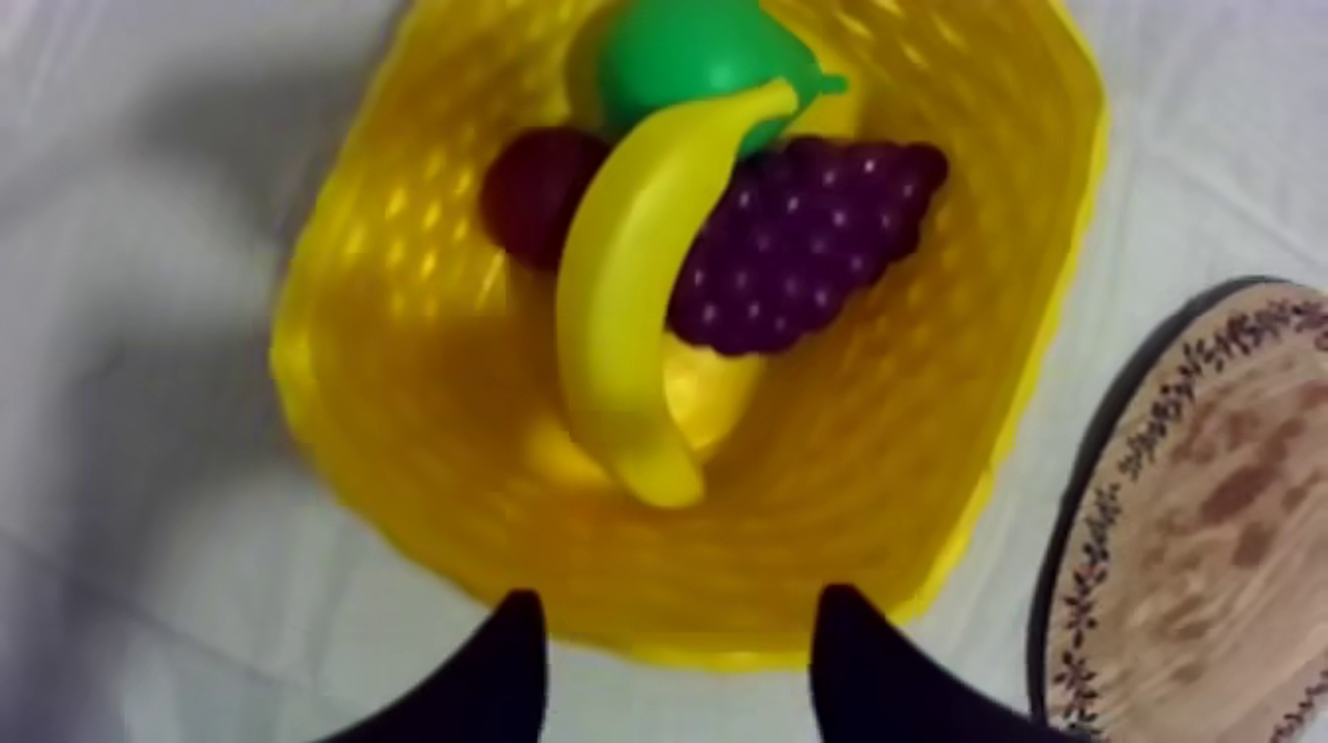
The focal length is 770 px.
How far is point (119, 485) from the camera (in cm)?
27.7
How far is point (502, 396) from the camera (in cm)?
25.4
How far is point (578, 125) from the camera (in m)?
0.262
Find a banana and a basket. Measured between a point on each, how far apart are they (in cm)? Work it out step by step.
Banana: at (661, 182), depth ≈ 21.1 cm
Basket: at (850, 433), depth ≈ 24.5 cm
Difference across the image ≈ 9.6 cm
Depth difference = 24.5 − 21.1 = 3.4 cm
Total distance = √(difference across the image² + depth difference²) = √(9.6² + 3.4²) = 10.2 cm
